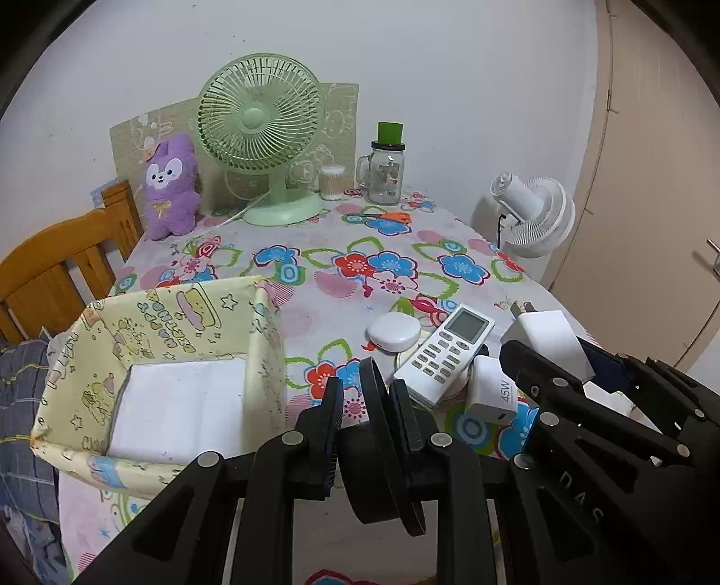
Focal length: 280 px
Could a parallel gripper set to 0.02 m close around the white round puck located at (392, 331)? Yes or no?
No
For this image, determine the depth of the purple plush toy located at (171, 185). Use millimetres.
Somewhere near 407 mm.
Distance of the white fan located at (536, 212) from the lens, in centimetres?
That's 67.3 cm.
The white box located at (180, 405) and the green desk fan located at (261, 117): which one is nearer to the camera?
The white box, I think.
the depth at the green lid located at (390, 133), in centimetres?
About 47.6 cm from the camera.
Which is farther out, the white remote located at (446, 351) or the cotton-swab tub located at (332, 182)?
That's the cotton-swab tub.
